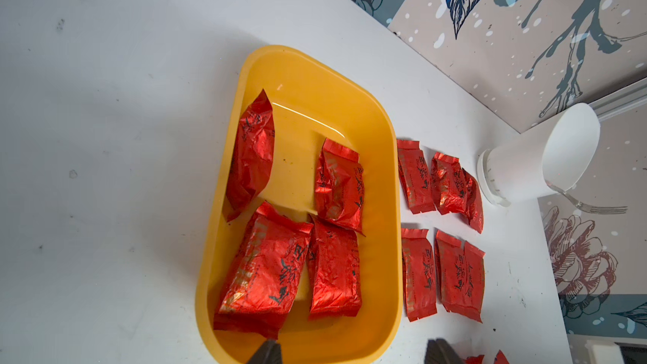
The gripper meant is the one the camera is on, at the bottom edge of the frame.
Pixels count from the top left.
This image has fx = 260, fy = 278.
Left or right: where is the shallow mustard-yellow plastic storage box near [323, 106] relative to the jaws?
1. left 2. right
1
In this picture, how far from the camera is the shallow mustard-yellow plastic storage box?
1. 11 in 2. 7 in
1
